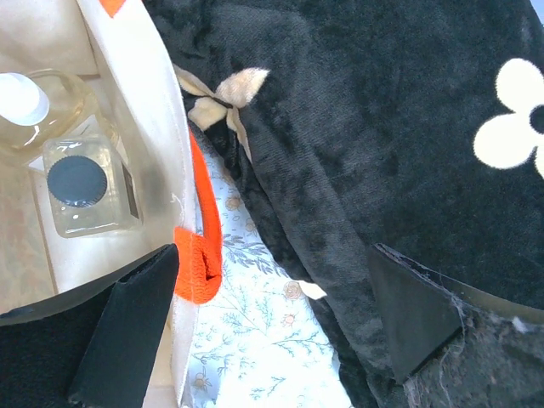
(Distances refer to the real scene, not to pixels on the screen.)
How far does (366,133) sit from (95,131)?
0.238 m

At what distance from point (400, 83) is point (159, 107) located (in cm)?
17.5

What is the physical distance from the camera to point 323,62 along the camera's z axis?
0.254 metres

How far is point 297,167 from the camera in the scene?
11.62 inches

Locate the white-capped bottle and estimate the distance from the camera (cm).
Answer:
(21, 97), 21.7 cm

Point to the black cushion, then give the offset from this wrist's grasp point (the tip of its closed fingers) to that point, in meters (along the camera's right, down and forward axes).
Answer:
[382,127], offset (0.084, -0.080, 0.107)

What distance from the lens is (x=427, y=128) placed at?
0.252 meters

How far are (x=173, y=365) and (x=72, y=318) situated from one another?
12.6 centimetres

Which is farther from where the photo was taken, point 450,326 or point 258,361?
point 258,361

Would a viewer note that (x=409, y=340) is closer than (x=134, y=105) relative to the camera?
Yes

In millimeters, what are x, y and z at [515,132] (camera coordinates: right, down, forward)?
(187, -59, 256)

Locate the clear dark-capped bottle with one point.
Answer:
(81, 182)

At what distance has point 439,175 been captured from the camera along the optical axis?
0.847 feet

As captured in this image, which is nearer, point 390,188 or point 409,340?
point 409,340

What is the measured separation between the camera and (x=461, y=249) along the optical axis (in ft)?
0.889

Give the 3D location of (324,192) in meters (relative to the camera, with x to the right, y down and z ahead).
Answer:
(0.043, -0.013, 0.292)

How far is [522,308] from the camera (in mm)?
78

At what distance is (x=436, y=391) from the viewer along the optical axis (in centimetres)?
8.7

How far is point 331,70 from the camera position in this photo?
25.4 cm
